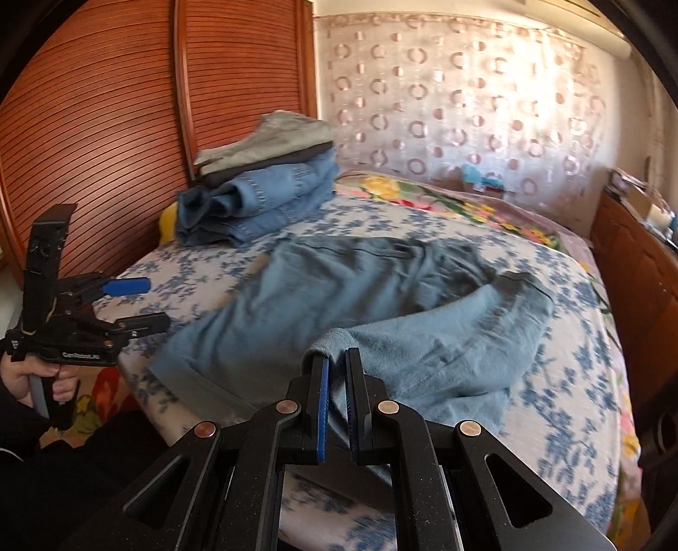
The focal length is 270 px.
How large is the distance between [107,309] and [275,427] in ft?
1.231

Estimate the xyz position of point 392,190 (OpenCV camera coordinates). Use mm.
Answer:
(275, -441, 1305)

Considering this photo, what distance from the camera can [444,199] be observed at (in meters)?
1.240

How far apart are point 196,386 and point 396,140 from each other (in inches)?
87.85

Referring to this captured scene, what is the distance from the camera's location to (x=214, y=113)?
2.598 ft

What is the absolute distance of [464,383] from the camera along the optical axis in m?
0.158

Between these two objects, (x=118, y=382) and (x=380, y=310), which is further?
(x=118, y=382)

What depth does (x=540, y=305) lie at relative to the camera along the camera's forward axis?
0.216 m

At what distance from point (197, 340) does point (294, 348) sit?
95 millimetres

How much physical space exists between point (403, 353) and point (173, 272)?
1.126 feet

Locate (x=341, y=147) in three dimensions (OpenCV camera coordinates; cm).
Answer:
(2.4, -117.2, 223.0)

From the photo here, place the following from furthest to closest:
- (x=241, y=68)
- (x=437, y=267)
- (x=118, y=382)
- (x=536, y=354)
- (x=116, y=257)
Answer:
(x=241, y=68) > (x=116, y=257) > (x=118, y=382) > (x=437, y=267) > (x=536, y=354)

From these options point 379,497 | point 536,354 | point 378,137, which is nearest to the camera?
point 379,497

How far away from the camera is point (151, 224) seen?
0.747 metres

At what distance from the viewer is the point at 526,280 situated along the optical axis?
0.242 metres

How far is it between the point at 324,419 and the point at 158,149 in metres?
0.981

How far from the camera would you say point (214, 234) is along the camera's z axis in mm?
373

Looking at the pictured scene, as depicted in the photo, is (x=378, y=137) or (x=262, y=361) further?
(x=378, y=137)

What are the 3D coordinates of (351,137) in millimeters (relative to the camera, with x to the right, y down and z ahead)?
(111, -1221, 2139)

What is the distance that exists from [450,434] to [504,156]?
218.1 centimetres

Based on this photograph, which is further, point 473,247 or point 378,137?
point 378,137

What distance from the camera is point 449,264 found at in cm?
30.0

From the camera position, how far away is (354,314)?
0.248 metres
